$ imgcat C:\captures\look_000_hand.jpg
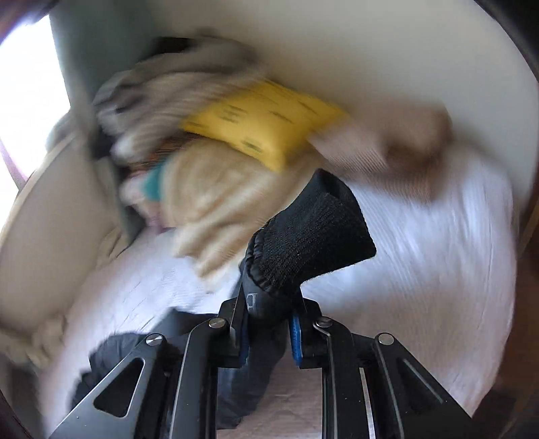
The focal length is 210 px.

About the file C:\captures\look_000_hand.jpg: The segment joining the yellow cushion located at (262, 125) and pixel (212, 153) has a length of fifteen centimetres.
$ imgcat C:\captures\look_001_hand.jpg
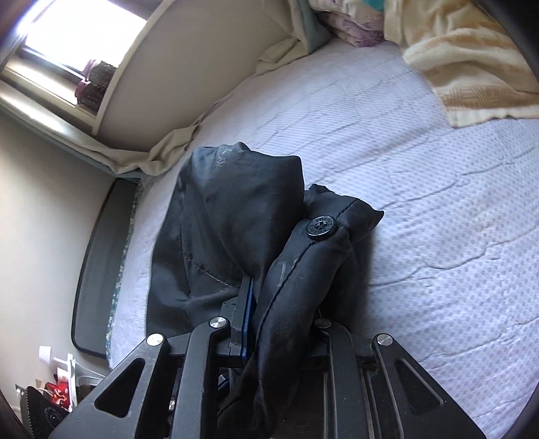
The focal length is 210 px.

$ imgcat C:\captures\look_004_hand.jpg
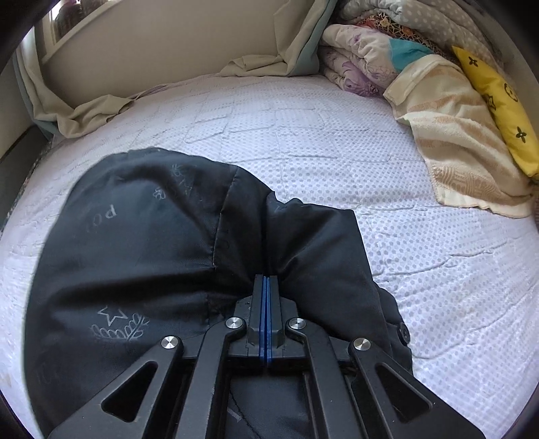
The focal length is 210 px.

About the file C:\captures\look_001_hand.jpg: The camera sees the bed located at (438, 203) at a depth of fourteen centimetres.
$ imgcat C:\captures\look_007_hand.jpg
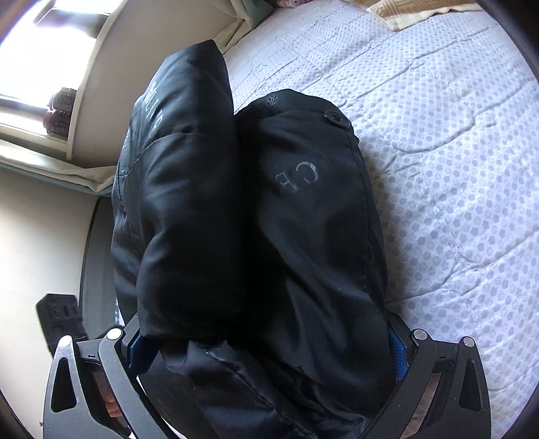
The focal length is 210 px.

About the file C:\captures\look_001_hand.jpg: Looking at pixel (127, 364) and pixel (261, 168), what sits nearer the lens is pixel (127, 364).
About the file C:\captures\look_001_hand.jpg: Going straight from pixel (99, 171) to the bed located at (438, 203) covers one hundred fifty-seven centimetres.
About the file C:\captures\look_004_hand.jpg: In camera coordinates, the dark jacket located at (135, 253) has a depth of ten centimetres.
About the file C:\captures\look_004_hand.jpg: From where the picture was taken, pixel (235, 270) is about eleven centimetres away.
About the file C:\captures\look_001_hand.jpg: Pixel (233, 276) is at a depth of thirteen centimetres.
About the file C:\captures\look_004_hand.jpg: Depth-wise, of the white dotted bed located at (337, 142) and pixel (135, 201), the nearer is pixel (135, 201).
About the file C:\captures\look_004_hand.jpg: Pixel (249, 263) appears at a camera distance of twelve centimetres.
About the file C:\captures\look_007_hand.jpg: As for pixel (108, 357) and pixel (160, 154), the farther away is pixel (160, 154).
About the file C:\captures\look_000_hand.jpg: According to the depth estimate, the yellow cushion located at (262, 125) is thirty-six centimetres from the camera.
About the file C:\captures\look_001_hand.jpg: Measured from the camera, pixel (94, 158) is seventy-nine centimetres away.
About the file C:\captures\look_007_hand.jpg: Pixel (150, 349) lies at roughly seven centimetres from the camera.
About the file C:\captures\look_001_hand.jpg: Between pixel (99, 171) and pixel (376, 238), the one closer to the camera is pixel (376, 238).
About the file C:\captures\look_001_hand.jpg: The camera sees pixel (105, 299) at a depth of eighty-four centimetres.
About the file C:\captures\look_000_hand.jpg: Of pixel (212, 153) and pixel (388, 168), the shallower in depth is pixel (388, 168).
